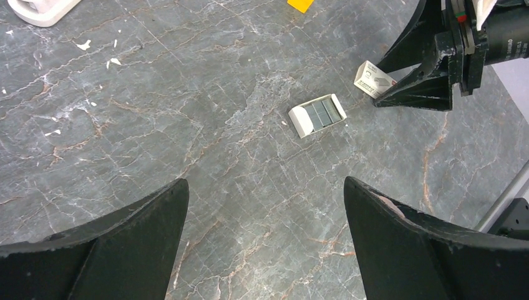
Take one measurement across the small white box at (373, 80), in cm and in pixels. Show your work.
Real span ≈ 3.2 cm
Edge pixels: (365, 92), (380, 71)
Apparent span = √((380 - 365)² + (92 - 71)²) = 26 px
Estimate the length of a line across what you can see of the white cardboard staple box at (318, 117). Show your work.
Real span ≈ 3.1 cm
Edge pixels: (311, 101), (323, 128)
Apparent span = √((323 - 311)² + (128 - 101)²) = 30 px
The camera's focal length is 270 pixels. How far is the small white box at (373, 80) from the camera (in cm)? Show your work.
Distance from the camera = focal length · real span / apparent span = 270 · 3.2 / 26 = 33.2 cm
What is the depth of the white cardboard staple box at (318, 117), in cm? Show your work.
Distance from the camera = focal length · real span / apparent span = 270 · 3.1 / 30 = 27.9 cm
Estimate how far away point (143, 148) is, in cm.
21.2
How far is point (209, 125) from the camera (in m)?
0.24
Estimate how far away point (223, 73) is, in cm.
26.1
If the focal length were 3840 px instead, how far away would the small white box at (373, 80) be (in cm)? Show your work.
Distance from the camera = focal length · real span / apparent span = 3840 · 3.2 / 26 = 472.6 cm
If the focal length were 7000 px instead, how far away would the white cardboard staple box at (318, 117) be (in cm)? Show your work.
Distance from the camera = focal length · real span / apparent span = 7000 · 3.1 / 30 = 723.3 cm
